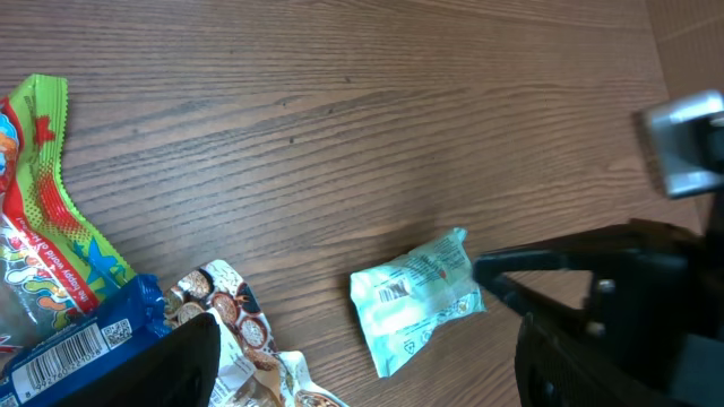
1. Report fingertip-to-white barcode label seen at (x=84, y=346) range. Give it in cm.
Approximately 16 centimeters
2. Estimate the camera's range to the blue packet seen at (x=51, y=371). Give it in cm.
Approximately 17 centimeters
3. sideways offset the blue packet seen at (x=51, y=371) vs gripper
Give it in cm.
Left by 14 centimeters
